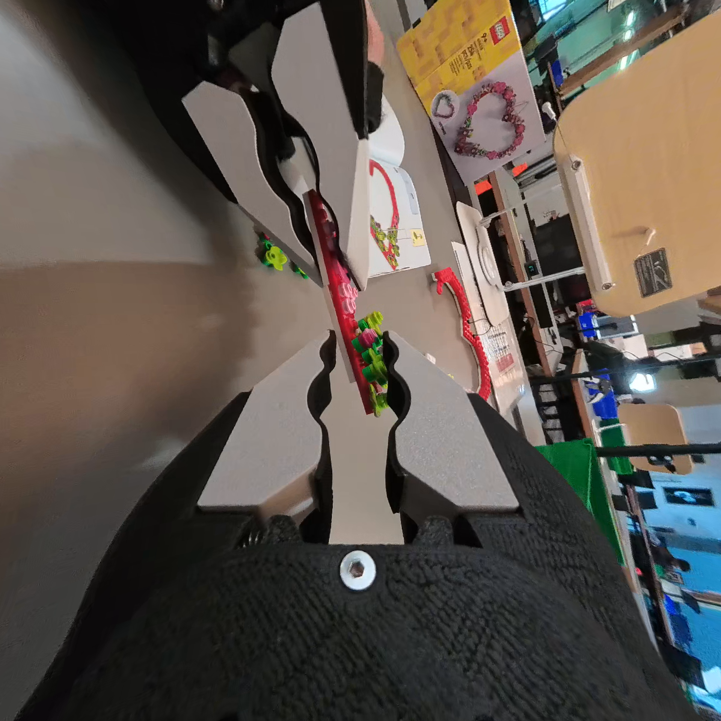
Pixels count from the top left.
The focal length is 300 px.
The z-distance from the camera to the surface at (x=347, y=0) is 4 inches.
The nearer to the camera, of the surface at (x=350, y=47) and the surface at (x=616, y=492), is the surface at (x=350, y=47).
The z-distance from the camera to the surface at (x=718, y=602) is 171 inches.
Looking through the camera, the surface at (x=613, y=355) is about 119 inches away.
